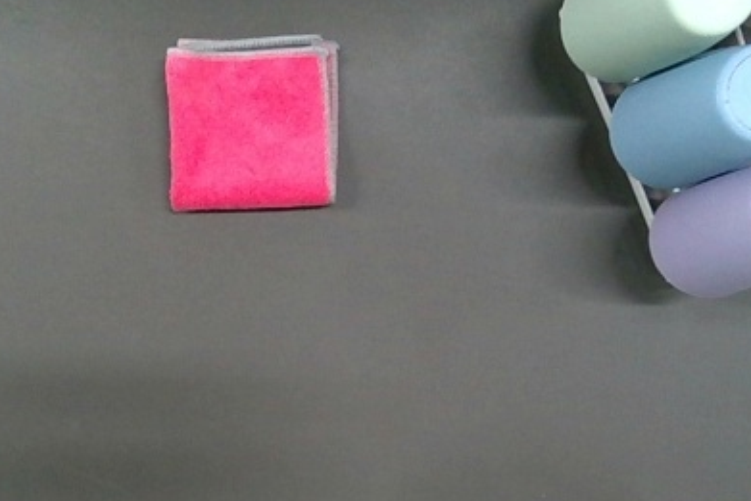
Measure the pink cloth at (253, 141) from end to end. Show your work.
True size ≈ 11.9 cm
Edges: (251, 42), (255, 209)
Size in the image = √((255 - 251)² + (209 - 42)²) = 167 px
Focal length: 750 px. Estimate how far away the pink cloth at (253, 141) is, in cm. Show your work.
Depth = focal length × true size / size in the image = 750 × 11.9 / 167 = 53.4 cm
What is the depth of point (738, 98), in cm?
39.2
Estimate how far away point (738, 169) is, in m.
0.429
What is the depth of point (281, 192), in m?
0.539
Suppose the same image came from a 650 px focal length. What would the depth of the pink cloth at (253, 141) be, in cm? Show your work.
Depth = focal length × true size / size in the image = 650 × 11.9 / 167 = 46.3 cm
